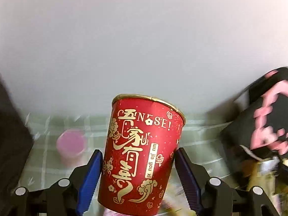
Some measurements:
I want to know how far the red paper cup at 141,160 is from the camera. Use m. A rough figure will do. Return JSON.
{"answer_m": 0.10}
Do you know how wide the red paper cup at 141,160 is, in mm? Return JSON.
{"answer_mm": 51}
